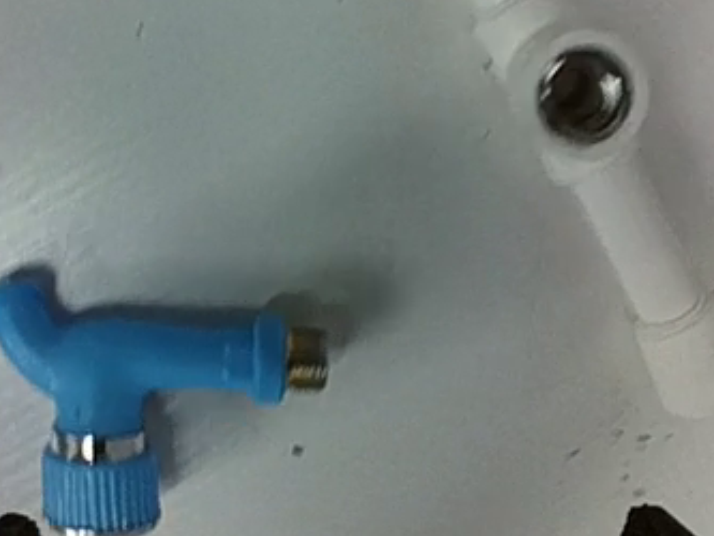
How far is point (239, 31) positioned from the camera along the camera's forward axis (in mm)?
224

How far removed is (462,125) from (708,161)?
0.108 m

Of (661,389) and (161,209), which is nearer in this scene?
(161,209)

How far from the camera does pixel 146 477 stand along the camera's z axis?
22.0 centimetres

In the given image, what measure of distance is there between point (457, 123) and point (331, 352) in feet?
0.290

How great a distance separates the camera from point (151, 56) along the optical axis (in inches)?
8.63

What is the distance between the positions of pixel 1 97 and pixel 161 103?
5.3cm

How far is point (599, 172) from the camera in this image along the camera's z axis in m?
0.237

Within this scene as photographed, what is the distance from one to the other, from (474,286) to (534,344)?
0.034 metres

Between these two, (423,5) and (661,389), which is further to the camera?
(661,389)

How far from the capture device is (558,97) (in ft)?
0.651

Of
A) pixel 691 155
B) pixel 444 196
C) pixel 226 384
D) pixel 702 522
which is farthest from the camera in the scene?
pixel 702 522

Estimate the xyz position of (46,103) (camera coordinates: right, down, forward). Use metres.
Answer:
(-0.098, -0.050, 0.214)

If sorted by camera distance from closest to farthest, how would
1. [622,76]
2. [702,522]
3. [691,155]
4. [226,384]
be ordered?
[622,76] < [226,384] < [691,155] < [702,522]

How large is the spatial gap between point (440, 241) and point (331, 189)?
42mm

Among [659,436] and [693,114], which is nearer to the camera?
[693,114]

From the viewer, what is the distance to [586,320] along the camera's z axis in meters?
0.269

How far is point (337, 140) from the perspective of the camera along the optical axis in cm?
23.7

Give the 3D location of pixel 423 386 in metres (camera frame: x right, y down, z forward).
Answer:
(0.023, 0.042, 0.259)

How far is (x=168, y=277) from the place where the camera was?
233 millimetres

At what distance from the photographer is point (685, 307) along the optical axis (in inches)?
9.72

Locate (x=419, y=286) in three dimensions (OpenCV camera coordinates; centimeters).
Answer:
(2.1, 0.6, 25.2)

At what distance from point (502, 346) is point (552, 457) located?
54mm
